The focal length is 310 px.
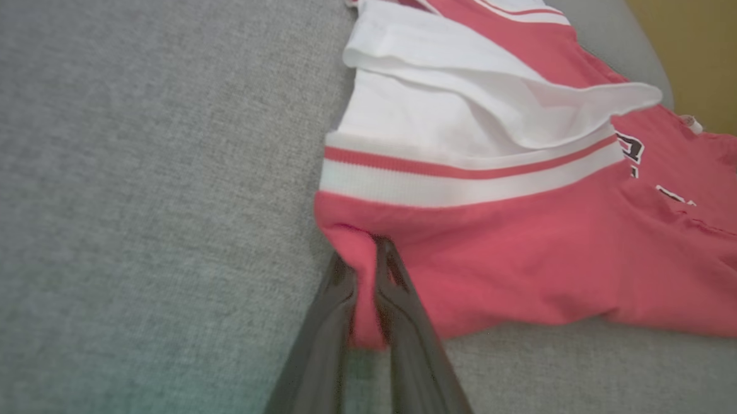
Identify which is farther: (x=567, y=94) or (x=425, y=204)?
(x=567, y=94)

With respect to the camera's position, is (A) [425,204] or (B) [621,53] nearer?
(A) [425,204]

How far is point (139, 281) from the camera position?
7.2 cm

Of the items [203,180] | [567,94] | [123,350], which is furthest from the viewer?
[567,94]

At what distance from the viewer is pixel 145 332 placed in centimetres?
6.9

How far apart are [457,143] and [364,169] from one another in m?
0.043

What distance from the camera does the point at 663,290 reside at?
0.143 metres

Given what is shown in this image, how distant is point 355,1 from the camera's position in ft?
0.488

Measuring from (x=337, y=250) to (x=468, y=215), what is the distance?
1.85 inches

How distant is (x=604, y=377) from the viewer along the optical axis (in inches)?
4.74

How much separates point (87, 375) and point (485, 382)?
109 mm

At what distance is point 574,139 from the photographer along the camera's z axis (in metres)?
0.133

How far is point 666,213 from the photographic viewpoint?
0.550ft

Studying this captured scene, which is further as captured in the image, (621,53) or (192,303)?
(621,53)

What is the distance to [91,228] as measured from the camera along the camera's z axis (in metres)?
0.072

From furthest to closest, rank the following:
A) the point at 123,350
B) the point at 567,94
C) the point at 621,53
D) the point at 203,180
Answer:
the point at 621,53
the point at 567,94
the point at 203,180
the point at 123,350

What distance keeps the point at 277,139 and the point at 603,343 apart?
155 millimetres

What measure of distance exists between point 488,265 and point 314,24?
0.122 metres

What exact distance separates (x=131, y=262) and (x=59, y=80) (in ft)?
0.190

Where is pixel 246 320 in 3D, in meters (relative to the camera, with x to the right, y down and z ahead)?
(-0.032, 0.030, 0.078)

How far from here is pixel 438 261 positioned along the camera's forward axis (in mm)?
102

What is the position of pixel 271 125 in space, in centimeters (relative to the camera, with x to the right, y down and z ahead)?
(-3.2, -2.7, 10.4)

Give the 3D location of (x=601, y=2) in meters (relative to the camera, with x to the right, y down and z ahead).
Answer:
(0.412, -0.363, 0.542)
